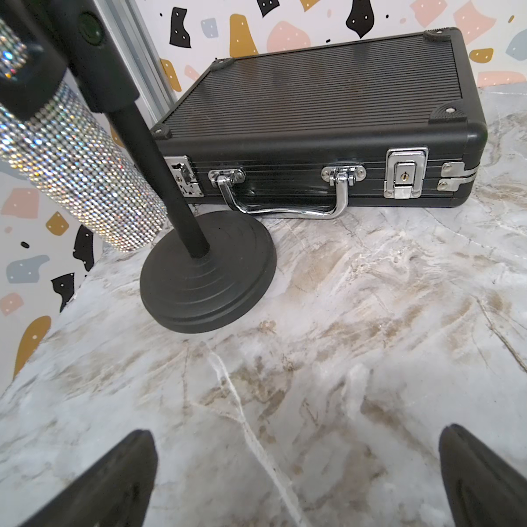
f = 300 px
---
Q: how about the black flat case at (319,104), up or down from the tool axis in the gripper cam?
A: up
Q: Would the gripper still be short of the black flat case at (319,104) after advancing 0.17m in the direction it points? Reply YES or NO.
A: YES
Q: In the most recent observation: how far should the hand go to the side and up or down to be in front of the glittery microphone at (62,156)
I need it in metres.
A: left: 0.096 / up: 0.073
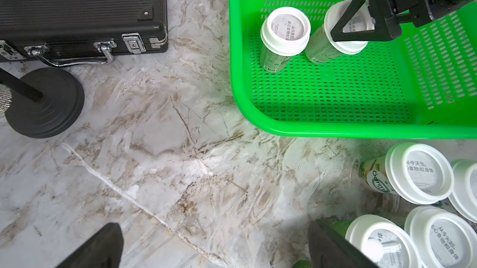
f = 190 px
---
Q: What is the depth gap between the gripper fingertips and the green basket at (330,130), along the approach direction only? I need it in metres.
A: 0.126
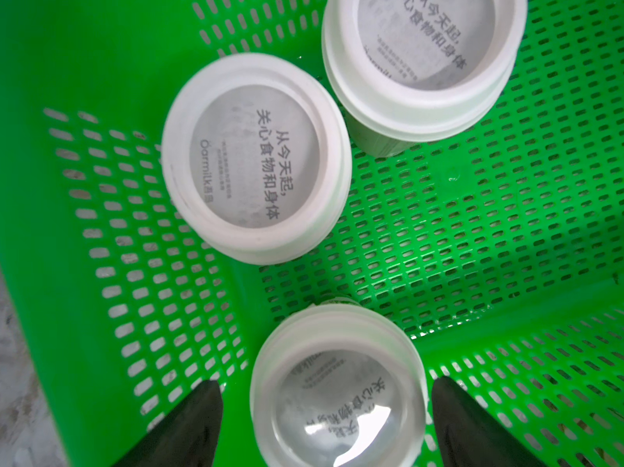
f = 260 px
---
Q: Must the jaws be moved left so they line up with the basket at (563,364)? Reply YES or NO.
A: NO
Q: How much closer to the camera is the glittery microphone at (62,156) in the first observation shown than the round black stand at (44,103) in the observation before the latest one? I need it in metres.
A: 0.176
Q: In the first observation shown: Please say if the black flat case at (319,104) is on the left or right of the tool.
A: right
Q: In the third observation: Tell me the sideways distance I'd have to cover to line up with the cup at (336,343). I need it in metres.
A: right: 0.004
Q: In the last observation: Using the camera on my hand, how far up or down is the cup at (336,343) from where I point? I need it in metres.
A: up: 0.018
